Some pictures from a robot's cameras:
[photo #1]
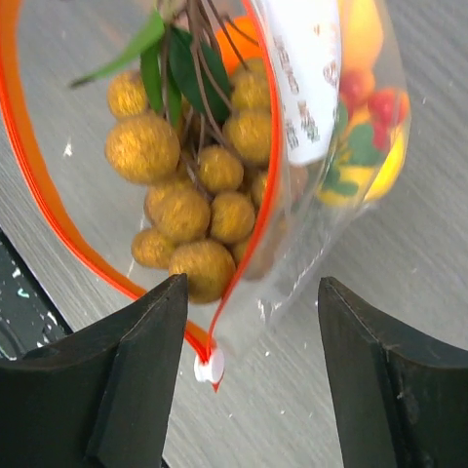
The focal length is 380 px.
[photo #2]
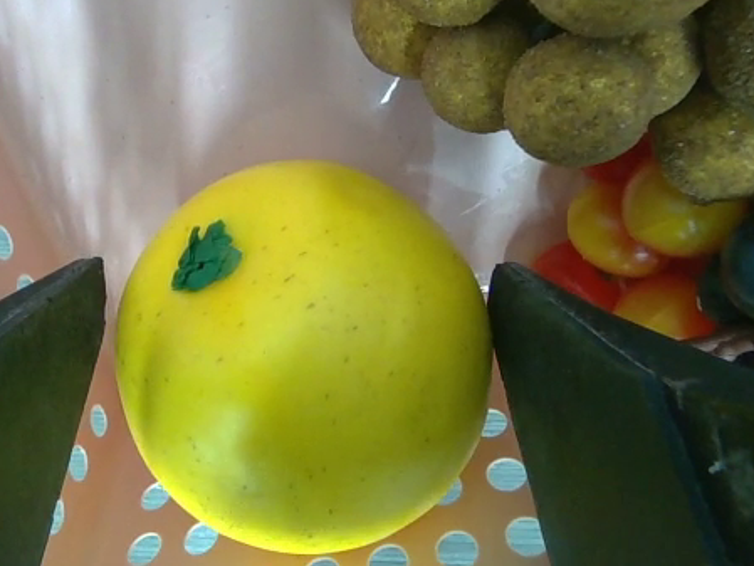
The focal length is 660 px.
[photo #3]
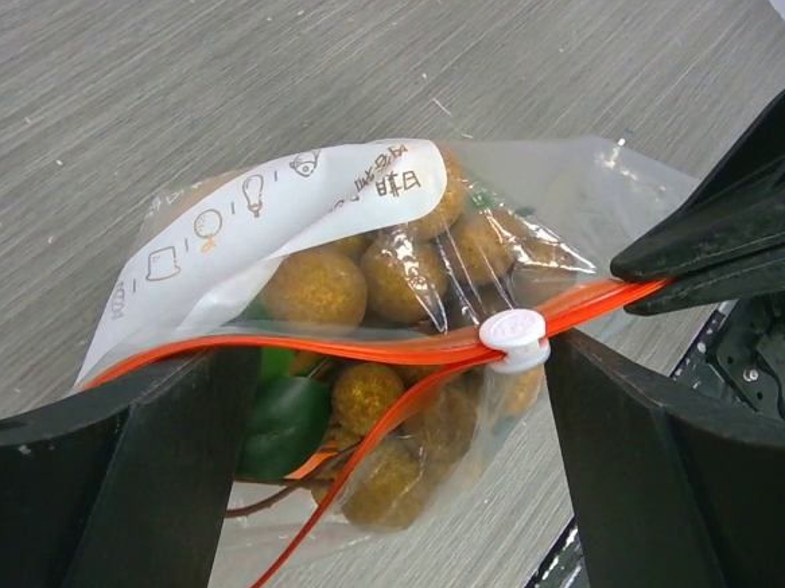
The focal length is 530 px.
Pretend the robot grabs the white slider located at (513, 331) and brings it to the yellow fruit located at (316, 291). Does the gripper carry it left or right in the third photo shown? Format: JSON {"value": "left"}
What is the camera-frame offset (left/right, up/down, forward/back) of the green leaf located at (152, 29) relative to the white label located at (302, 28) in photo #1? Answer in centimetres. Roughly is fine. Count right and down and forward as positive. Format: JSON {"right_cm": -6, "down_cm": 1, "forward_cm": -1}
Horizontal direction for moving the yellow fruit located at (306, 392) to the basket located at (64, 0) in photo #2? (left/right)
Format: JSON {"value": "left"}
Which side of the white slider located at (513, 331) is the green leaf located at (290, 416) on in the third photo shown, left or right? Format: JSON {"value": "left"}
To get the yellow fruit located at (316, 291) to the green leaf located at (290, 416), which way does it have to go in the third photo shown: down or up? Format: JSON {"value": "down"}
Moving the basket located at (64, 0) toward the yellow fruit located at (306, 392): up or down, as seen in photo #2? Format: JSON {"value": "down"}
